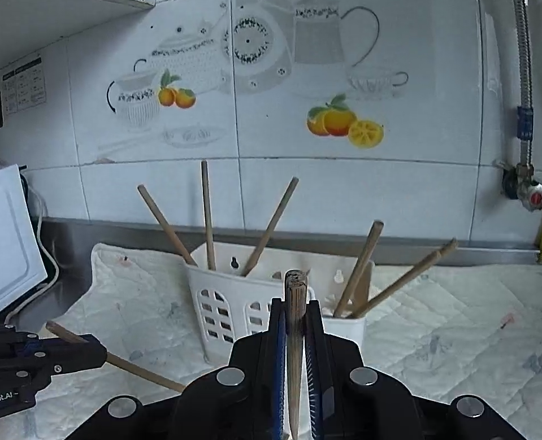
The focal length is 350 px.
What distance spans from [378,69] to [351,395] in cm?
41.3

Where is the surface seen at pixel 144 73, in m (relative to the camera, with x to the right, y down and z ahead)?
(-0.198, -0.226, 0.481)

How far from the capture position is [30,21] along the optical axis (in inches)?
13.39

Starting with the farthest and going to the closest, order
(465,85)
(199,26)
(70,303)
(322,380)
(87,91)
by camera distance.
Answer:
(70,303) > (87,91) > (199,26) > (465,85) > (322,380)

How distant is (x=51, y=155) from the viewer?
59.7 centimetres

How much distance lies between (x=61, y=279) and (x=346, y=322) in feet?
2.017

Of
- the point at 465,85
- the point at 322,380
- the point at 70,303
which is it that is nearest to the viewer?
the point at 322,380

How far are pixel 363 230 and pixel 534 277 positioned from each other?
265 mm

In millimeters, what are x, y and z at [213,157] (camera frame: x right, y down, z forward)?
(-84, -91, 501)

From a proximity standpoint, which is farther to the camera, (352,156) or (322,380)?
(352,156)

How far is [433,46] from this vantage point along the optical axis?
36.1 cm

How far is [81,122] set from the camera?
0.546 metres

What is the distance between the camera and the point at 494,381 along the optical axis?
0.317 metres

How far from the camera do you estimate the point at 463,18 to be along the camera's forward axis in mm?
335

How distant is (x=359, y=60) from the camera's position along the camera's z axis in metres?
0.396

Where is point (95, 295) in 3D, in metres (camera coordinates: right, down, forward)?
(-0.319, 0.134, 0.562)

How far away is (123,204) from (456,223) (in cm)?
53.9

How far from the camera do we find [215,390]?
7.1 centimetres

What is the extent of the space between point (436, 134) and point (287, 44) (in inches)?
8.82

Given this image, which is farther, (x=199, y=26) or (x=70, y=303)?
(x=70, y=303)

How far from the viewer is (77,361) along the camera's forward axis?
0.179 metres

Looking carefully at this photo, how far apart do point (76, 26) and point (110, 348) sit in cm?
50.9

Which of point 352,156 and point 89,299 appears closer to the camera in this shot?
point 352,156
